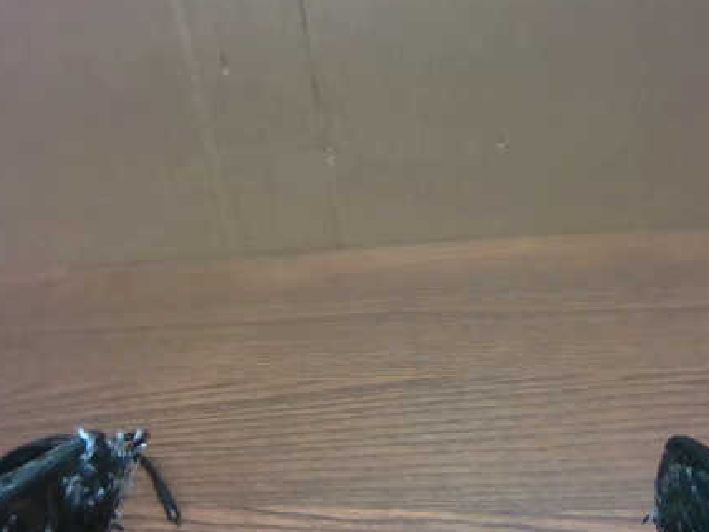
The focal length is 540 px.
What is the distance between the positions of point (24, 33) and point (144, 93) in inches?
5.79

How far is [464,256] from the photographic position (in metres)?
0.592

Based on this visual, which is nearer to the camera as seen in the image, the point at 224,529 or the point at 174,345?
the point at 224,529

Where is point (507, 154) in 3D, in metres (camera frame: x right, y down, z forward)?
(0.169, -0.122, 0.578)

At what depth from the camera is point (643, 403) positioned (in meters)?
0.343

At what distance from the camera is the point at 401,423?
1.211 ft

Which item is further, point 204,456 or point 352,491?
point 204,456

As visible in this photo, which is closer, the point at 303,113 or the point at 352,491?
the point at 352,491

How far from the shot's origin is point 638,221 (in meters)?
0.578

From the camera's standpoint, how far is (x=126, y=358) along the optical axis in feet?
1.673

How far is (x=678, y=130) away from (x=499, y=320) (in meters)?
0.290

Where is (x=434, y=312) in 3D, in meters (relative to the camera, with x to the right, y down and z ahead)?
(0.075, 0.043, 0.494)

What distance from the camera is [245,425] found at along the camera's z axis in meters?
0.397

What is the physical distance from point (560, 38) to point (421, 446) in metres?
0.416

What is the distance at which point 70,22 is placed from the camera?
61.4 cm

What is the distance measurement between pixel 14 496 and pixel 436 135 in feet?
1.829

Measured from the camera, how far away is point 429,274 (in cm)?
56.3
